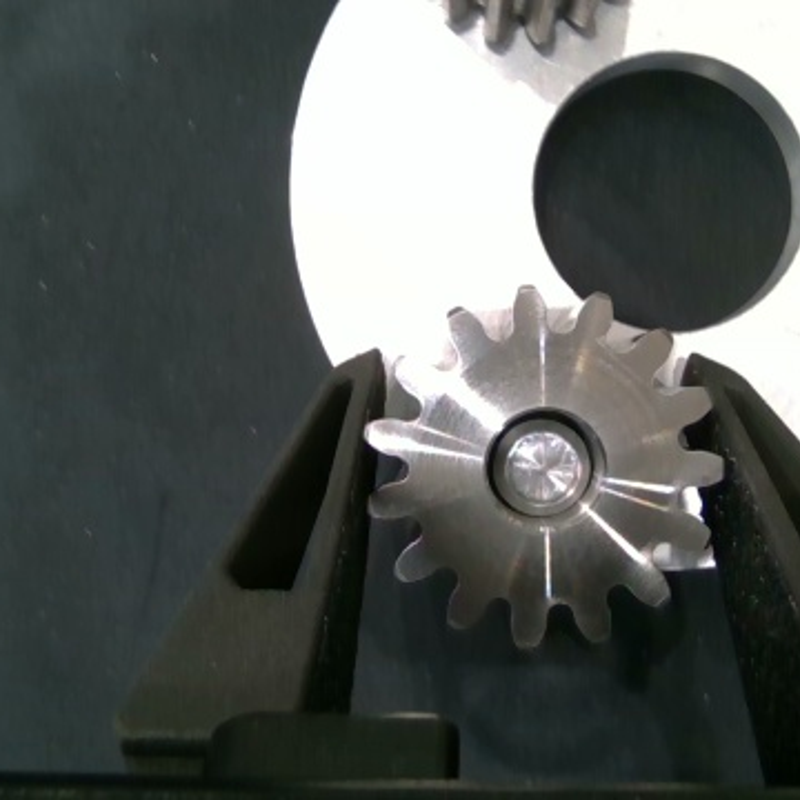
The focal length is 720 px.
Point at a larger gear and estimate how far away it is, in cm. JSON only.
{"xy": [552, 470], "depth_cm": 9.8}
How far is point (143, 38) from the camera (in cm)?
13.6
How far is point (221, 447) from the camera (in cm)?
13.8
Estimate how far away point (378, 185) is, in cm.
13.4
